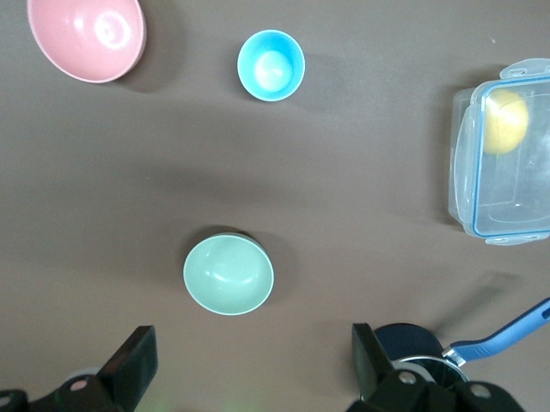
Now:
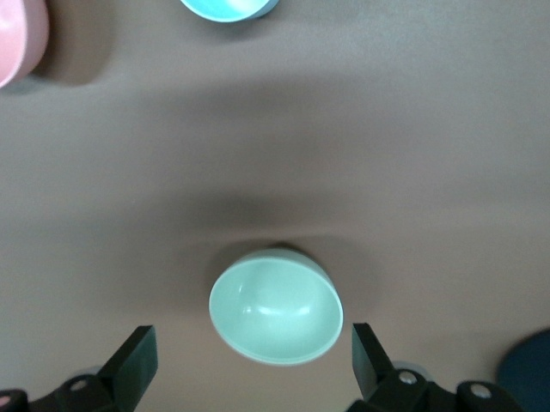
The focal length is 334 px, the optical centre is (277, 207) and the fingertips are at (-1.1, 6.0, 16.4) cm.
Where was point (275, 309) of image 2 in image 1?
[226, 277]
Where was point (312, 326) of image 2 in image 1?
[248, 293]
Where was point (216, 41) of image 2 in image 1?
[242, 97]
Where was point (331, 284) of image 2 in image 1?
[270, 263]
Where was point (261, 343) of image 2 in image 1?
[211, 299]
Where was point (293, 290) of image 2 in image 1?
[242, 265]
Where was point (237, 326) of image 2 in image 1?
[198, 282]
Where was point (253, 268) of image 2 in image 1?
[222, 241]
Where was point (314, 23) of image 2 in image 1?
[300, 107]
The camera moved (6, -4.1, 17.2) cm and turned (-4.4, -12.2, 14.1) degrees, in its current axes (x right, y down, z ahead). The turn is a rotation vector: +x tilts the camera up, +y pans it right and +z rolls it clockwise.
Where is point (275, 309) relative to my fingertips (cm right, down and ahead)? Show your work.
Same point in image 1: (226, 277)
Lens distortion: small
Without the rotation = (226, 277) rotated by (4.4, 12.2, -14.1) degrees = (312, 252)
Parallax in y = 252 - 309 = -57 px
Pixels from centre = 252 - 207 = 45 px
Depth = (focal length · move down - pixels from centre · move ahead) / parallax = (334 · (-4.1) - 45 · 17.2) / (-57) = (-1369.4 - 774) / (-57) = -2143.4 / (-57) = 37.6 cm
Right of the camera = (x - centre x) · depth / focal length = (275 - 277) · 37.6 / 334 = -0.2 cm
Down from the camera = (y - centre y) · depth / focal length = (309 - 207) · 37.6 / 334 = 11.5 cm
Offset = (right, down, depth) - fingertips = (-0.2, 11.5, 37.6) - (-1.1, 6.0, 16.4) = (0.9, 5.5, 21.2) cm
Between the fingers? no
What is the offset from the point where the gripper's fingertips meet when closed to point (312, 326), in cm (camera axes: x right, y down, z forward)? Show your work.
Same point in image 1: (248, 293)
Lens distortion: small
Without the rotation = (248, 293) rotated by (4.4, 12.2, -14.1) degrees = (337, 263)
Parallax in y = 263 - 326 = -63 px
Pixels from centre = 263 - 207 = 56 px
Depth = (focal length · move down - pixels from centre · move ahead) / parallax = (334 · (-4.1) - 56 · 17.2) / (-63) = (-1369.4 - 963.2) / (-63) = -2332.6 / (-63) = 37.0 cm
Right of the camera = (x - centre x) · depth / focal length = (312 - 277) · 37.0 / 334 = 3.9 cm
Down from the camera = (y - centre y) · depth / focal length = (326 - 207) · 37.0 / 334 = 13.2 cm
Offset = (right, down, depth) - fingertips = (3.9, 13.2, 37.0) - (-1.1, 6.0, 16.4) = (5.0, 7.2, 20.6) cm
Between the fingers? no
